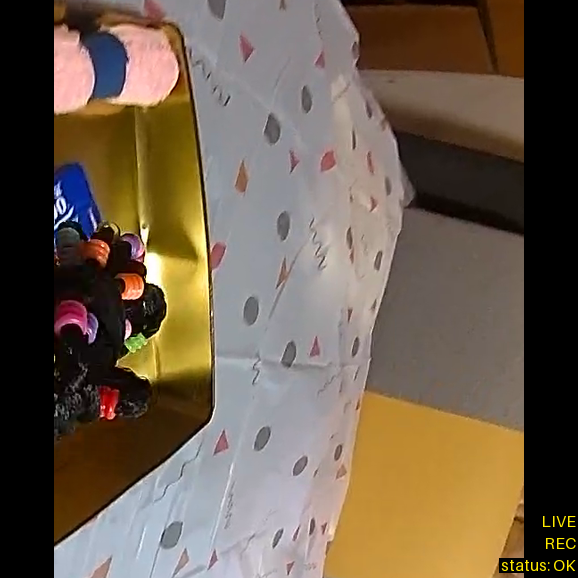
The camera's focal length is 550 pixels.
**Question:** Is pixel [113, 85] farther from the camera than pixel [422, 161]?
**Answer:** No

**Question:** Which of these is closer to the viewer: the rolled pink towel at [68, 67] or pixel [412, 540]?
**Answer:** The rolled pink towel at [68, 67]

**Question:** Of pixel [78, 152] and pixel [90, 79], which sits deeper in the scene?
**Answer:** Pixel [78, 152]

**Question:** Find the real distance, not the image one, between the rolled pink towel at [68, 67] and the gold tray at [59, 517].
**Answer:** 0.25 meters

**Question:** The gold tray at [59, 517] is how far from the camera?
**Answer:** 0.27 meters

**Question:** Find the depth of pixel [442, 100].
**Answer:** 1.44 meters

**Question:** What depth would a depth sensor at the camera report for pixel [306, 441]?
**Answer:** 0.71 meters

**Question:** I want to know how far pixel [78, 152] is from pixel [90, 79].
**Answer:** 0.06 meters

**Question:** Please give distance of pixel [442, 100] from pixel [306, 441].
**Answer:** 1.11 meters

